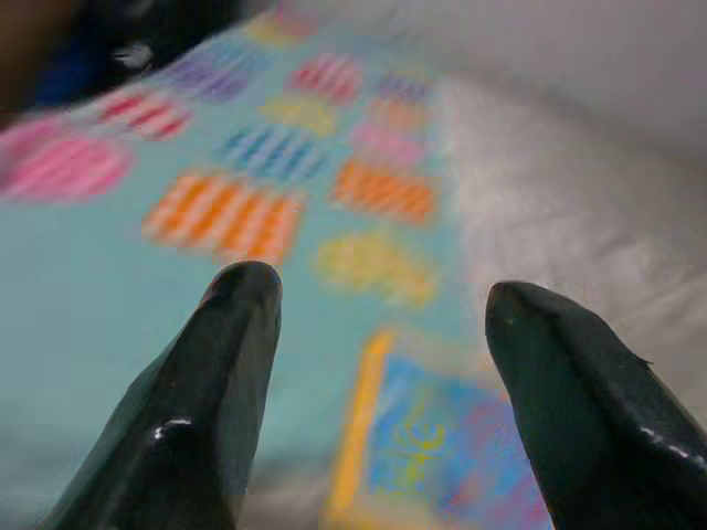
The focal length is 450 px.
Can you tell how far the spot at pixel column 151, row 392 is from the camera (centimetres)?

6.0 cm

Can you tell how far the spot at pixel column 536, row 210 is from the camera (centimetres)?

72.9 cm

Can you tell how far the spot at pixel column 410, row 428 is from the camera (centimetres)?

30.3 cm

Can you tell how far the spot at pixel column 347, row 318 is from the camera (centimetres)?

38.3 cm

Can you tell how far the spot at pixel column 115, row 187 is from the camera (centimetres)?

42.5 cm

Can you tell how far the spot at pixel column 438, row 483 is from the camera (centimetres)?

27.8 cm

